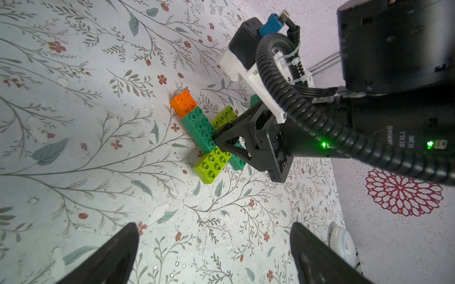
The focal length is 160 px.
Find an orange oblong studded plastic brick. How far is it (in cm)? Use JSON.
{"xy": [182, 103], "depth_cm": 25.2}
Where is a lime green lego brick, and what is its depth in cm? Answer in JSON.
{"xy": [207, 169], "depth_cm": 22.6}
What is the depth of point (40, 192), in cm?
15.5
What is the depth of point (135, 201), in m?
0.201
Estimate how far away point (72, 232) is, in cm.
16.2
